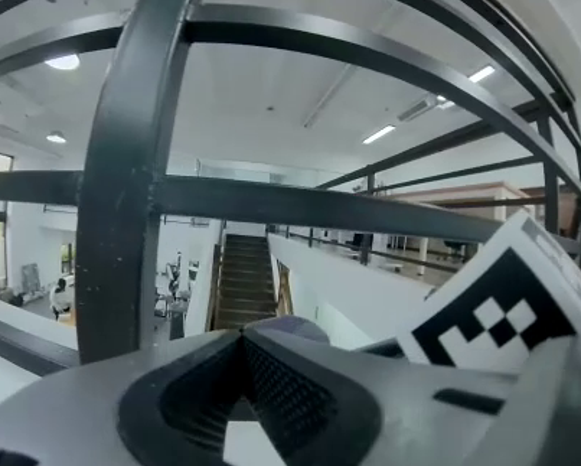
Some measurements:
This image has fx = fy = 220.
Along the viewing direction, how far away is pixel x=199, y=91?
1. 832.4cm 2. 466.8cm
2
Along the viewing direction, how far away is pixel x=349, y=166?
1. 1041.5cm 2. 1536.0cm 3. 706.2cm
3
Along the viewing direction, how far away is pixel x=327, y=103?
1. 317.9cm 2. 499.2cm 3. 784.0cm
2
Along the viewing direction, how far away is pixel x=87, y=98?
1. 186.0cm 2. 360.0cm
2
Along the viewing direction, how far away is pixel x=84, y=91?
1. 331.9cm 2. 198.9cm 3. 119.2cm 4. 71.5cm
1
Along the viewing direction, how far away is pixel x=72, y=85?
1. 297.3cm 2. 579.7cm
1
